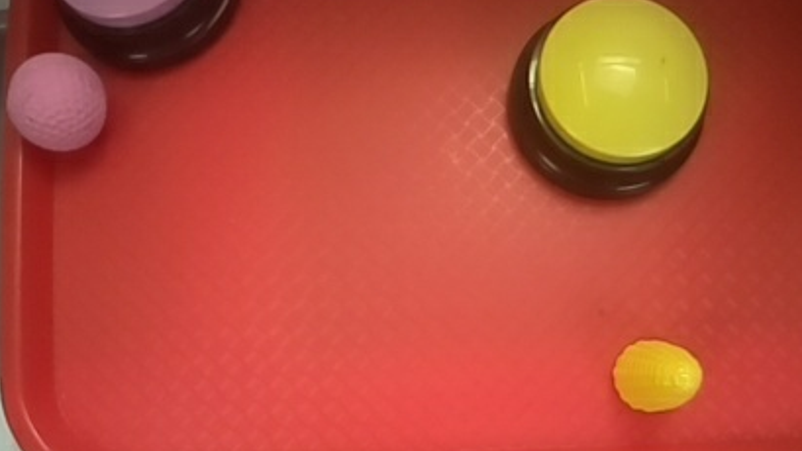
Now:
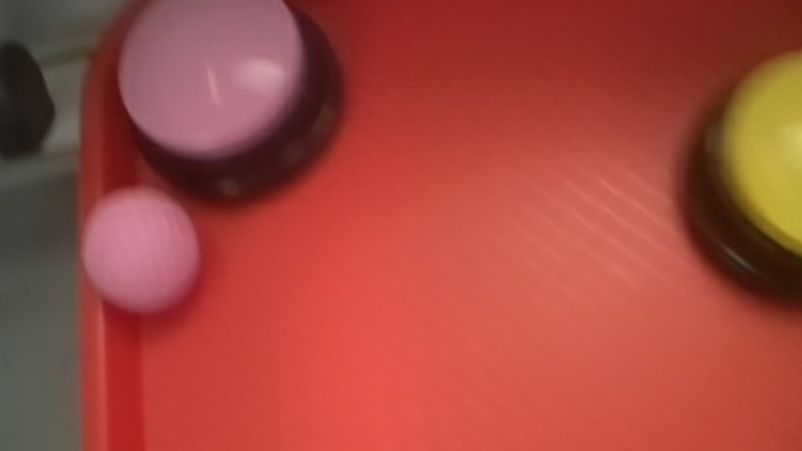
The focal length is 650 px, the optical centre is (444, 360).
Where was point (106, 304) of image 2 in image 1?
[25, 145]
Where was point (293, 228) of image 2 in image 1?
[190, 98]
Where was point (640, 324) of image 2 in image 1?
[466, 203]
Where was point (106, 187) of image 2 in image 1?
[31, 48]
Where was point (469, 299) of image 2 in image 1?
[332, 170]
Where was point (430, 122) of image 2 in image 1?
[313, 19]
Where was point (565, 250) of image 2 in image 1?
[414, 137]
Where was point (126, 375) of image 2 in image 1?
[39, 210]
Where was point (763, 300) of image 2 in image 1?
[566, 194]
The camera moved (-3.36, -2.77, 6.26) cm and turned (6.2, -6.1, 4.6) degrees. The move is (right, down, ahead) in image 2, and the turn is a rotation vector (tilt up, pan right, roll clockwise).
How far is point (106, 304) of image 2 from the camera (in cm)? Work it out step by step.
Match in image 1: (25, 145)
Lens distortion: too large to triangulate
Estimated depth ≈ 23.8 cm
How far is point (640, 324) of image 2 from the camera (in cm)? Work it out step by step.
Match in image 1: (466, 203)
Lens distortion: small
With the camera's turn undone = (466, 203) rotated by (-6.2, 6.1, -4.6) degrees = (525, 271)
Parallax in x = 525 - 640 = -115 px
Pixels from centre = 525 - 444 = 81 px
Depth = (focal length * move right - pixels from centre * move ahead) / parallax = (650 * (-3.36) - 81 * 6.26) / (-115) = (-2184 - 507.06) / (-115) = -2691.06 / (-115) = 23.4 cm
